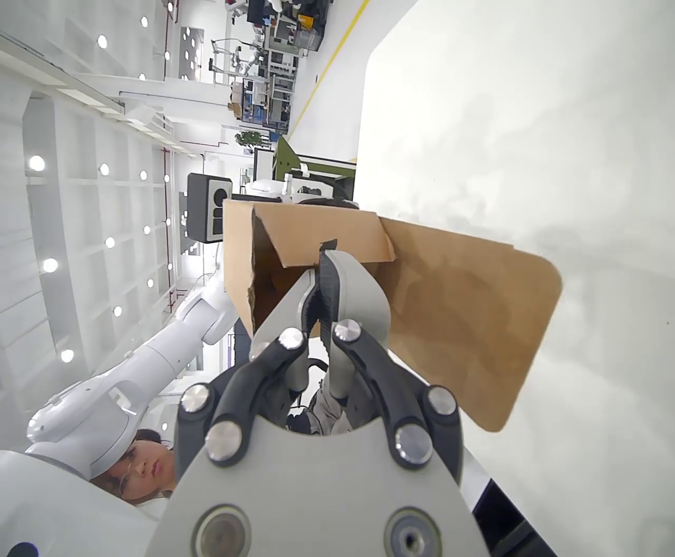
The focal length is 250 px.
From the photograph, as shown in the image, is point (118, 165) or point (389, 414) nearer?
point (389, 414)

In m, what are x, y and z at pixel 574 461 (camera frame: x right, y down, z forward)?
(0.195, 0.162, 0.175)

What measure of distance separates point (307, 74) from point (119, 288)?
467.9cm

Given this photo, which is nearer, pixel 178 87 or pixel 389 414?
pixel 389 414

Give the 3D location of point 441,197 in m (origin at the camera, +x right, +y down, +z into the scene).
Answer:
(0.147, -0.089, 0.337)

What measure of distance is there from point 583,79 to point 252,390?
0.306 metres

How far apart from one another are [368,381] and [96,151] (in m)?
5.516

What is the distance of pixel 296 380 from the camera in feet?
0.285

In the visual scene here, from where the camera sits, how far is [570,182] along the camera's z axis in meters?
0.190

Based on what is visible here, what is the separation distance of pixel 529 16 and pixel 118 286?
5656 millimetres

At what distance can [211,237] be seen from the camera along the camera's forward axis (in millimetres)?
250

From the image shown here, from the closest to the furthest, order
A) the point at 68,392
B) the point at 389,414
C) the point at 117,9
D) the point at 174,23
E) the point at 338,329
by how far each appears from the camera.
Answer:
the point at 389,414, the point at 338,329, the point at 68,392, the point at 117,9, the point at 174,23

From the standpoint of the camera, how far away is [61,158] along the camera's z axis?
10.352ft

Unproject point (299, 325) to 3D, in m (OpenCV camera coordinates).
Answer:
(-0.013, 0.024, 0.096)

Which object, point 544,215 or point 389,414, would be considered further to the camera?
point 544,215

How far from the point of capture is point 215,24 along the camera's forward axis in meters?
4.407

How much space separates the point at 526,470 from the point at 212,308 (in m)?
0.514

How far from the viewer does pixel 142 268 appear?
4.815 m

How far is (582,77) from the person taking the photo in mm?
176

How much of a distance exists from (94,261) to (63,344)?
1.284 metres

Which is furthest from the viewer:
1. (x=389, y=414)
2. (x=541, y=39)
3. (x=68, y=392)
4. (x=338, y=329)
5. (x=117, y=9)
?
(x=117, y=9)

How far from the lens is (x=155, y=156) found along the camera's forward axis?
5175 mm

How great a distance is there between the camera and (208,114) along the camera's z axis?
4129mm
